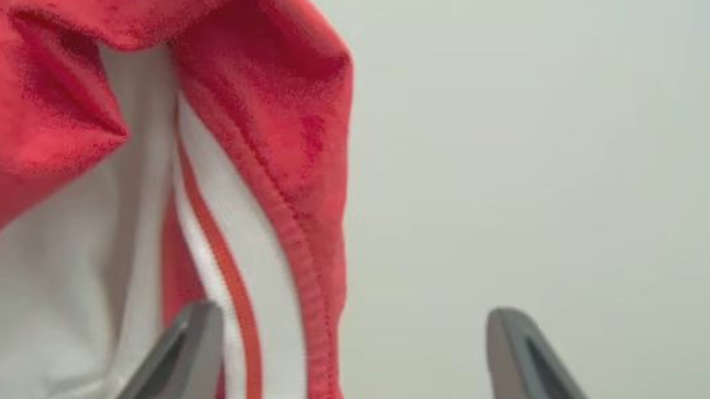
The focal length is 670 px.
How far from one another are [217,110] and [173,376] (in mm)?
53

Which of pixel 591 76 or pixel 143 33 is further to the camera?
pixel 591 76

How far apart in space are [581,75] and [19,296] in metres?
0.544

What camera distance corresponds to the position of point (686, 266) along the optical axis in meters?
0.582

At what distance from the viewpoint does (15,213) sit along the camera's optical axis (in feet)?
0.367

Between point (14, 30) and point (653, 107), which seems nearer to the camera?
point (14, 30)

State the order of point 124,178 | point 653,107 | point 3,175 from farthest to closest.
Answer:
point 653,107 → point 124,178 → point 3,175

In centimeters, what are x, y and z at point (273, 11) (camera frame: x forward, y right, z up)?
(11.5, -1.4, 3.1)

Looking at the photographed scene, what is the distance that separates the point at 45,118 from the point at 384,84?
0.545m

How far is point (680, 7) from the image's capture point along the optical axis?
0.553m

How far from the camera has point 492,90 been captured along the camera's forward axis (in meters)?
0.613

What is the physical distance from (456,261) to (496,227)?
0.052 meters

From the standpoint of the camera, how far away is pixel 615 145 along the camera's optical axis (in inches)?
23.10

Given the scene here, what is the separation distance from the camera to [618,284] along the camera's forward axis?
604 millimetres

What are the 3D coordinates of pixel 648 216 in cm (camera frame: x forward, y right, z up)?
(58.7, 25.9, -1.5)

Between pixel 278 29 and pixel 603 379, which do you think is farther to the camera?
pixel 603 379

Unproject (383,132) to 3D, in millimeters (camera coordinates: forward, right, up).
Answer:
(653, 27, 63)

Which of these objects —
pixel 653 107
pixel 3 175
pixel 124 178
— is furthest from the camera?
pixel 653 107

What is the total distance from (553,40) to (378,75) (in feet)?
0.524

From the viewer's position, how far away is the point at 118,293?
0.427 feet

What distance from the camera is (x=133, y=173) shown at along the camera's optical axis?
130mm

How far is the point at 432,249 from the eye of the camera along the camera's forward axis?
65.6cm
